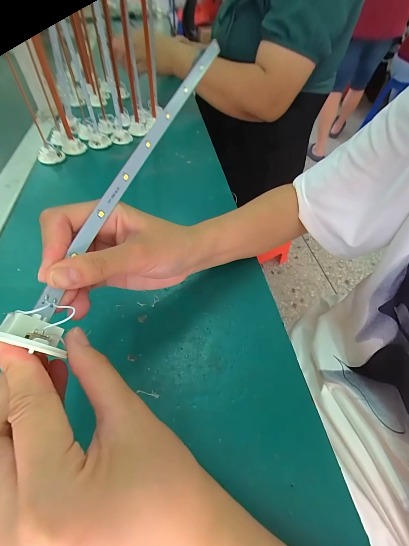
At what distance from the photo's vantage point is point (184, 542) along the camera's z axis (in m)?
0.097

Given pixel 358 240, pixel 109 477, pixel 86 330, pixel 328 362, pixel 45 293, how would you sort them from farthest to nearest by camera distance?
pixel 328 362, pixel 358 240, pixel 86 330, pixel 45 293, pixel 109 477

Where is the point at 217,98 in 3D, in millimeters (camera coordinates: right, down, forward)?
(29, -401, 559)

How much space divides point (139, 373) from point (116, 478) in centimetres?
11.2

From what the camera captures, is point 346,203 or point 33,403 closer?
point 33,403

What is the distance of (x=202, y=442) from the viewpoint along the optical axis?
6.77 inches

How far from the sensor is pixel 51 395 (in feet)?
0.327

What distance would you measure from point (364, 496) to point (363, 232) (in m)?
0.282

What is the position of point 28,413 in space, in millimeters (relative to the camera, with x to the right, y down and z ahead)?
(-67, 53, 91)

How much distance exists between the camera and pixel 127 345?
21.5cm

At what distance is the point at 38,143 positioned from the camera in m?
0.395

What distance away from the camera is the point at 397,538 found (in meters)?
0.233

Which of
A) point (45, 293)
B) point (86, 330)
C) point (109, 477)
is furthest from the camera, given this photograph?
point (86, 330)

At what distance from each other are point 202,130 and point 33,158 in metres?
0.320

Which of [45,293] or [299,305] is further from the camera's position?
[299,305]

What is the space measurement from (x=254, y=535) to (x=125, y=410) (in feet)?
0.278

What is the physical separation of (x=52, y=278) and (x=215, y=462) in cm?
15.9

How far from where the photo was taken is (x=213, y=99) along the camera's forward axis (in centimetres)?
56.3

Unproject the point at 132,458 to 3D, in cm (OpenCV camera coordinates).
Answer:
(-3.0, 7.7, 9.9)

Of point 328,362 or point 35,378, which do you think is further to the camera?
point 328,362

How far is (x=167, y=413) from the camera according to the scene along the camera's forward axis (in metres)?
0.183

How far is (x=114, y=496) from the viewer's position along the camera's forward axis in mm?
86

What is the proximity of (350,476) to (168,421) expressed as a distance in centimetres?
23.9
